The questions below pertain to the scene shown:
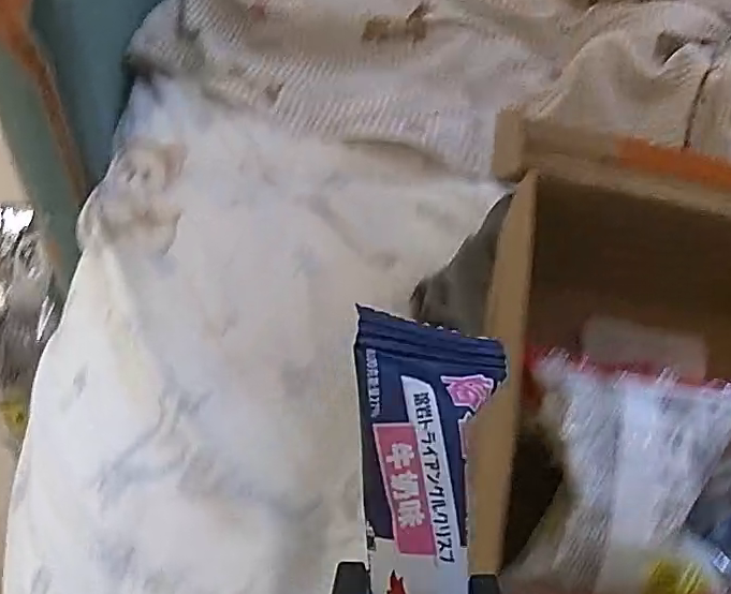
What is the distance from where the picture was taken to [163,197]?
48.7cm

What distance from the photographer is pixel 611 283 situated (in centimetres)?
33.4

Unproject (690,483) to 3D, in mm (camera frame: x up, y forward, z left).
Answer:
(-63, 209, -117)

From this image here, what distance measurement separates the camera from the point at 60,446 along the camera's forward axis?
346 mm

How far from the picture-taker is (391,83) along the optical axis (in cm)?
58.3

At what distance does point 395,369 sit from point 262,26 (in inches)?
23.77

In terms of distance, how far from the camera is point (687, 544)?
21.8cm

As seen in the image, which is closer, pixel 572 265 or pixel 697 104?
pixel 572 265

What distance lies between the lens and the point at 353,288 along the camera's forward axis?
42.5 centimetres

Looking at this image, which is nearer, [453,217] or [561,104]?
[453,217]

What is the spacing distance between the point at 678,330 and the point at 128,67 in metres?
0.529

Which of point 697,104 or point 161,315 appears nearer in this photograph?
point 161,315

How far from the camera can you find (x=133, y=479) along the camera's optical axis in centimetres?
32.5

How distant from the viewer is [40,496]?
12.76 inches

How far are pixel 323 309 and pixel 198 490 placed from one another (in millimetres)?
143

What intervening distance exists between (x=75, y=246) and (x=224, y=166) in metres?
0.148

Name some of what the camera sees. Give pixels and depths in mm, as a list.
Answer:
- floral white sheet (217, 443): 338 mm
- teal cushion (67, 14): 415 mm

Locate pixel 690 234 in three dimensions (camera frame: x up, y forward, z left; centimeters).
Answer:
(3.3, 27.1, -14.4)
